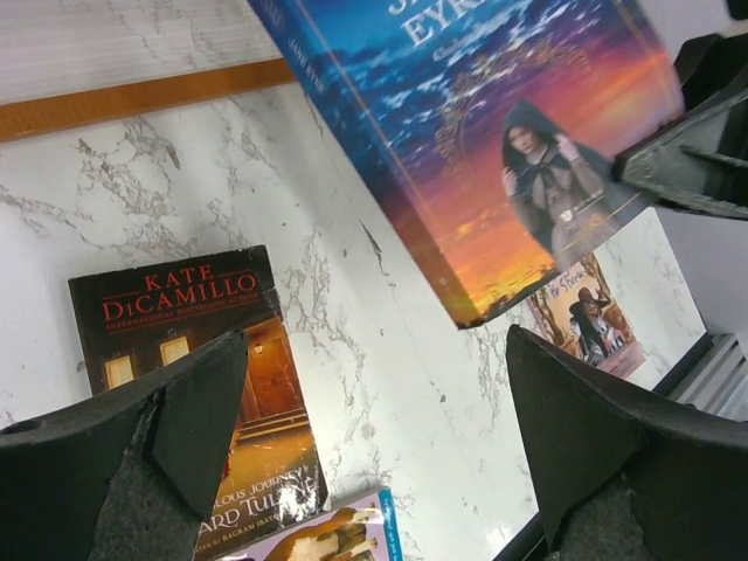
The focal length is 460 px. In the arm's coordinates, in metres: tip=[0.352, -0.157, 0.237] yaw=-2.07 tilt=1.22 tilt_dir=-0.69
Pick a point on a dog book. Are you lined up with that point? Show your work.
Dog book: at (144, 316)
Where the gripper would land if lowered straight down: (236, 385)
Offset right in the image ~ -0.068 m
Offset up in the image ~ 0.041 m
Image right, in the arm's axes = (cos(yaw), sin(yaw)) = (cos(-2.07), sin(-2.07)) = (-0.479, -0.878)
Image up, in the arm's axes = (-sin(yaw), cos(yaw)) = (0.878, -0.479)
Move = offset right * image right + offset up * image up = -0.068 * (-0.479, -0.878) + 0.041 * (0.878, -0.479) = (0.069, 0.040) m
Target = tip + move = (0.352, -0.157) + (0.069, 0.040) = (0.421, -0.117) m
Distance to move = sqrt(0.069**2 + 0.040**2) = 0.080 m
Lined up (within 0.02 m)? 0.080 >= 0.02, so no
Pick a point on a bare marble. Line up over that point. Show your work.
Bare marble: at (409, 396)
Where the gripper would land if lowered straight down: (236, 385)
Offset right in the image ~ 0.155 m
Offset up in the image ~ -0.004 m
Image right, in the arm's axes = (cos(yaw), sin(yaw)) = (cos(-2.07), sin(-2.07)) = (-0.479, -0.878)
Image up, in the arm's axes = (-sin(yaw), cos(yaw)) = (0.878, -0.479)
Move = offset right * image right + offset up * image up = 0.155 * (-0.479, -0.878) + (-0.004) * (0.878, -0.479) = (-0.078, -0.134) m
Target = tip + move = (0.352, -0.157) + (-0.078, -0.134) = (0.274, -0.291) m
Distance to move = sqrt((-0.078)**2 + (-0.134)**2) = 0.155 m
Already lined up (within 0.02 m)? 0.155 >= 0.02, so no
